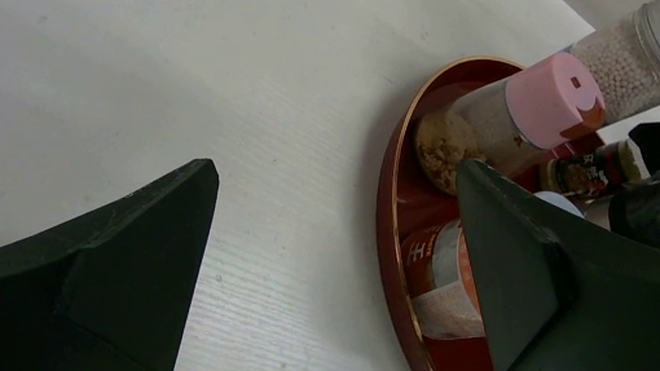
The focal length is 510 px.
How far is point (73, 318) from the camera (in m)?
0.076
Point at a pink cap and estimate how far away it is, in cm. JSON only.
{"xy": [554, 97], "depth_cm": 26.4}
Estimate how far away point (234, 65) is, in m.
0.286
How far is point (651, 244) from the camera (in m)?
0.247
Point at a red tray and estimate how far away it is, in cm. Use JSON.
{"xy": [453, 369], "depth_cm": 28.7}
